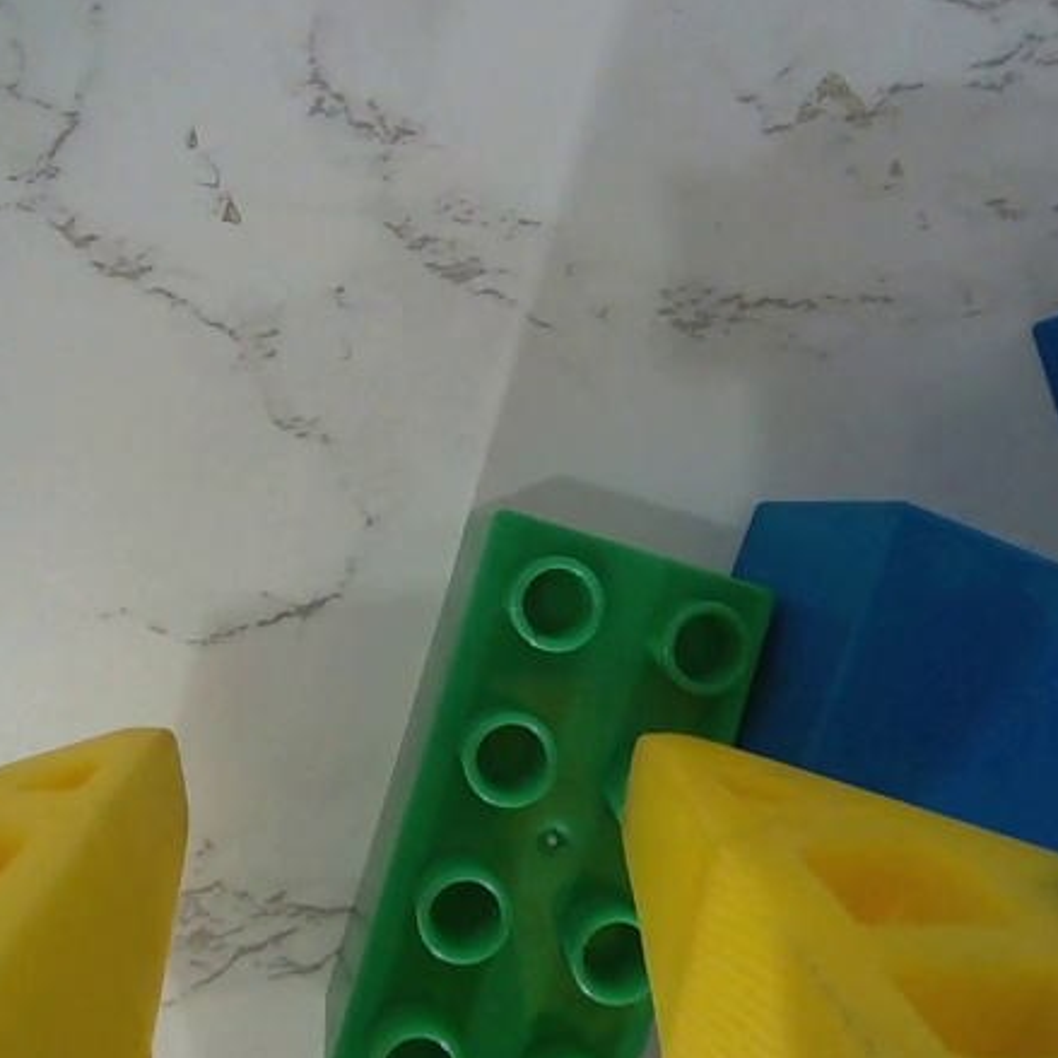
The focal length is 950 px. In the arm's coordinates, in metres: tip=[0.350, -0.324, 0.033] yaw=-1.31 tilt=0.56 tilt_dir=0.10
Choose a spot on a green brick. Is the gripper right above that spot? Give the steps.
Green brick: pixel (490, 955)
Spot straight below the gripper: (408, 781)
Offset right in the picture ≈ 0.008 m
Offset up in the picture ≈ -0.017 m
Picture right, in the arm's axes = (cos(yaw), sin(yaw)) = (cos(-1.31), sin(-1.31)) = (0.258, -0.966)
Picture up, in the arm's axes = (-sin(yaw), cos(yaw)) = (0.966, 0.258)
Move = offset right * picture right + offset up * picture up = 0.008 * (0.258, -0.966) + (-0.017) * (0.966, 0.258) = (-0.014, -0.012) m
Target = tip + move = (0.350, -0.324) + (-0.014, -0.012) = (0.336, -0.336) m
Distance to move = sqrt((-0.014)^2 + (-0.012)^2) = 0.018 m
Lined up (within 0.02 m)? 0.018 < 0.02, so yes
